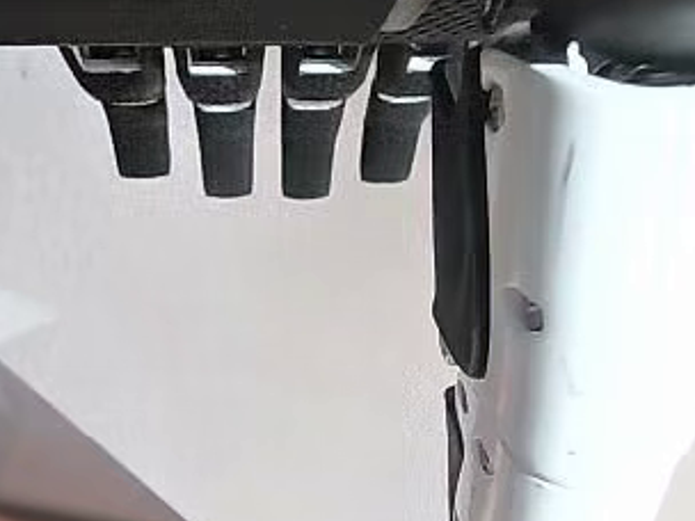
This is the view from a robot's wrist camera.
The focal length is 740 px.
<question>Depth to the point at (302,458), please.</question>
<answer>84.6 cm</answer>
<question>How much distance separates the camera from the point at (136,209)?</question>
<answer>65.2 cm</answer>
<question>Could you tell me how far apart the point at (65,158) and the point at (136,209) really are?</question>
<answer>8.1 cm</answer>
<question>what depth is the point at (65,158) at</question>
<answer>59.5 cm</answer>
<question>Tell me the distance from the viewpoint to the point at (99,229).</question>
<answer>62.4 cm</answer>
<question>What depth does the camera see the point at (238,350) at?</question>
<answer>75.9 cm</answer>
